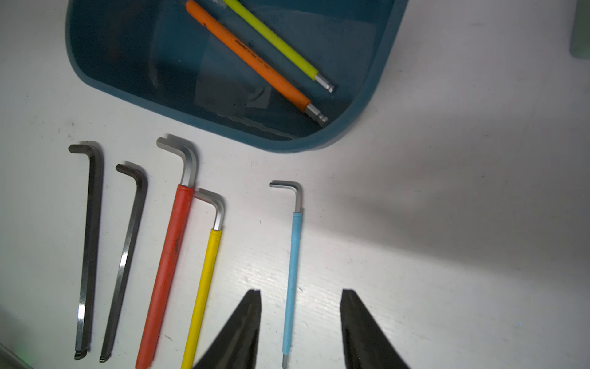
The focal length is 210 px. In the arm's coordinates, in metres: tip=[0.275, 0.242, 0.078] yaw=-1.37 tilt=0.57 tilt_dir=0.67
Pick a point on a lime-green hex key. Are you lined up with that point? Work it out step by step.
Lime-green hex key: at (275, 40)
Where the gripper would land: (323, 253)
Gap right in the image ≈ -0.039 m
Gap up in the image ≈ 0.167 m
Image right, in the arm's axes = (cos(yaw), sin(yaw)) = (cos(-1.37), sin(-1.37)) = (0.199, -0.980)
Image up, in the arm's axes = (-sin(yaw), cos(yaw)) = (0.980, 0.199)
Move = gap right × image right + gap up × image up = -0.039 × (0.199, -0.980) + 0.167 × (0.980, 0.199) = (0.156, 0.071) m
Target = tip + move = (0.275, 0.242) + (0.156, 0.071) = (0.431, 0.313) m
Distance to move = √(0.156² + 0.071²) = 0.171 m
Lined up (within 0.02 m)? 0.171 ≥ 0.02, so no
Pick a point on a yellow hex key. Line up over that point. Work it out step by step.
Yellow hex key: at (203, 195)
Where the gripper would land: (323, 253)
Gap right in the image ≈ -0.111 m
Gap up in the image ≈ 0.044 m
Image right, in the arm's axes = (cos(yaw), sin(yaw)) = (cos(-1.37), sin(-1.37)) = (0.199, -0.980)
Image up, in the arm's axes = (-sin(yaw), cos(yaw)) = (0.980, 0.199)
Move = gap right × image right + gap up × image up = -0.111 × (0.199, -0.980) + 0.044 × (0.980, 0.199) = (0.021, 0.118) m
Target = tip + move = (0.275, 0.242) + (0.021, 0.118) = (0.296, 0.360) m
Distance to move = √(0.021² + 0.118²) = 0.120 m
Lined up before the move (within 0.02 m)? 0.120 ≥ 0.02, so no
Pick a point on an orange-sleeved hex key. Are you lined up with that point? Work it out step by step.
Orange-sleeved hex key: at (277, 81)
Where the gripper would land: (323, 253)
Gap right in the image ≈ -0.036 m
Gap up in the image ≈ 0.133 m
Image right, in the arm's axes = (cos(yaw), sin(yaw)) = (cos(-1.37), sin(-1.37)) = (0.199, -0.980)
Image up, in the arm's axes = (-sin(yaw), cos(yaw)) = (0.980, 0.199)
Move = gap right × image right + gap up × image up = -0.036 × (0.199, -0.980) + 0.133 × (0.980, 0.199) = (0.123, 0.062) m
Target = tip + move = (0.275, 0.242) + (0.123, 0.062) = (0.398, 0.304) m
Distance to move = √(0.123² + 0.062²) = 0.138 m
Lined up (within 0.02 m)? 0.138 ≥ 0.02, so no
